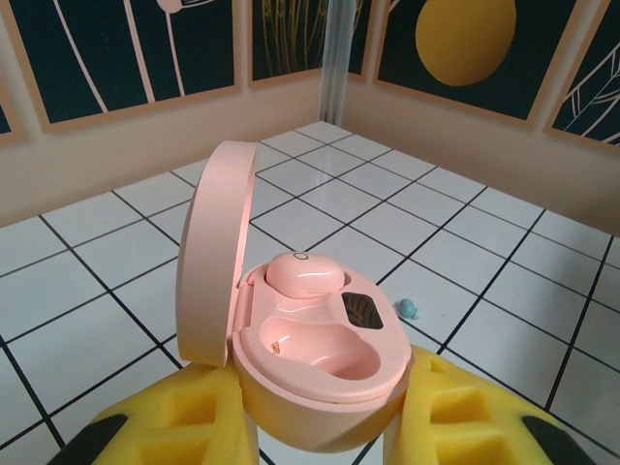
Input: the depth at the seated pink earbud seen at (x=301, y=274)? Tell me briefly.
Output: The camera sees the seated pink earbud seen at (x=301, y=274) at a depth of 3.8 inches.
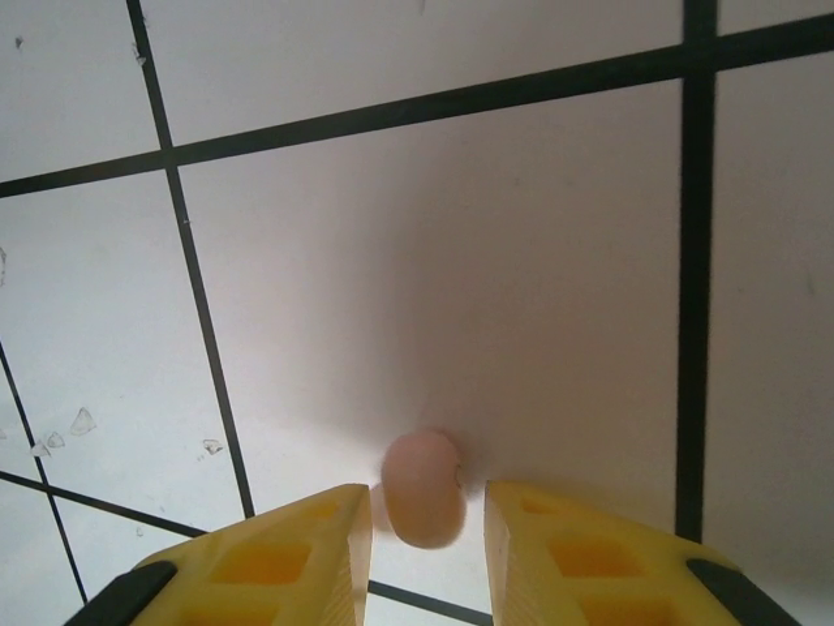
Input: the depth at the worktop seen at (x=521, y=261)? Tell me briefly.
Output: The camera sees the worktop seen at (x=521, y=261) at a depth of 3.2 inches.
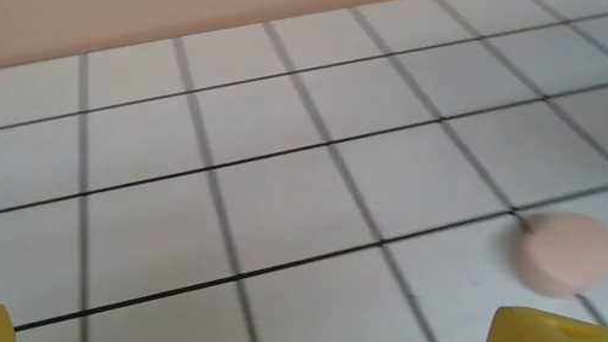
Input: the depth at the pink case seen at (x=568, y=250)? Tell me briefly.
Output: The camera sees the pink case seen at (x=568, y=250) at a depth of 11.1 inches.
